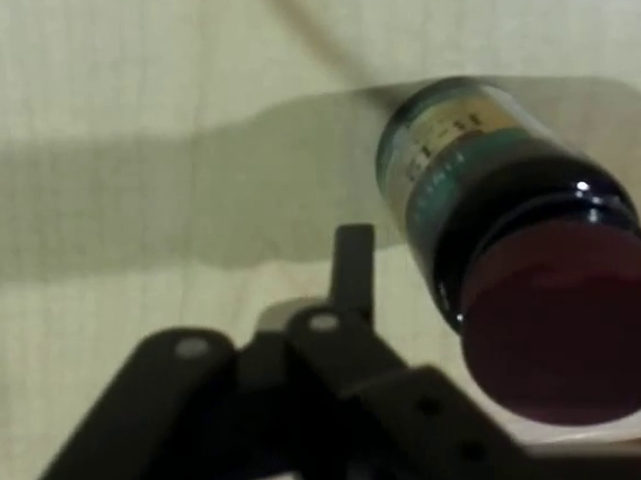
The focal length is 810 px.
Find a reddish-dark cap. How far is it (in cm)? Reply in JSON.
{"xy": [572, 313], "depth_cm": 14.8}
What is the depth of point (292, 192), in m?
0.227
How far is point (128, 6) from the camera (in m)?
0.200
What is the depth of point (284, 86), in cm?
21.5
